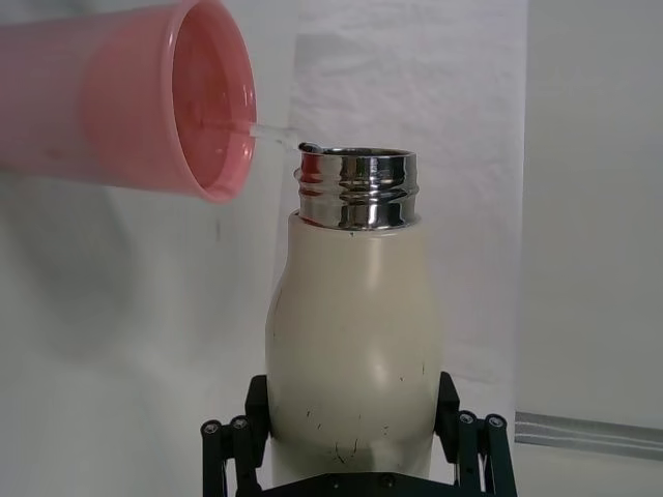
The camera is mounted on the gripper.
From where the picture was taken, the point at (381, 236) is about 127 mm away.
Relative to the point at (119, 107), the point at (170, 313) is further back by 156 mm.
The point at (312, 18) appears at a camera distance of 591 mm.
Relative to the camera, the point at (375, 235) sits at a depth of 127 mm.
The point at (309, 392) lies at roughly 138 mm from the camera.
The camera depth at the point at (351, 165) is 123 mm.
The distance from the point at (312, 18) to the point at (309, 392) is 600 mm.
